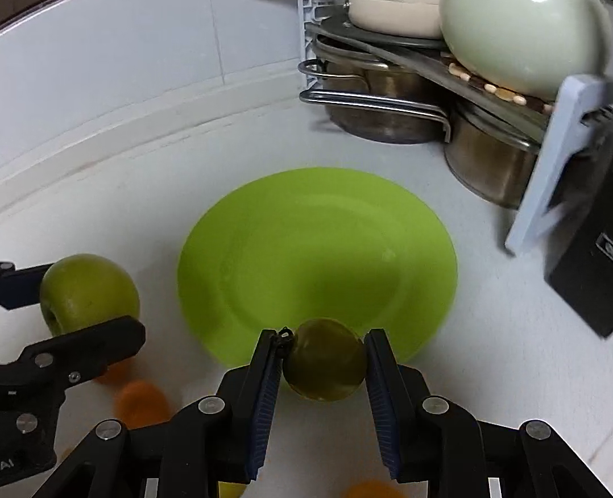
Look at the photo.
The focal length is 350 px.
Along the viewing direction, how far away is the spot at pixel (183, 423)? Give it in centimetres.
6.9 centimetres.
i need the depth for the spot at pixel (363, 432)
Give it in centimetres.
19.5 centimetres.
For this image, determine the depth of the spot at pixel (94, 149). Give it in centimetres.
42.7 centimetres.
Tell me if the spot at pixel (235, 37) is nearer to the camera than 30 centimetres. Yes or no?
No.
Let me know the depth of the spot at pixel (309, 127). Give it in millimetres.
452 millimetres.
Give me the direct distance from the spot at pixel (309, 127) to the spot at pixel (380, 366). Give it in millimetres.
409 millimetres.
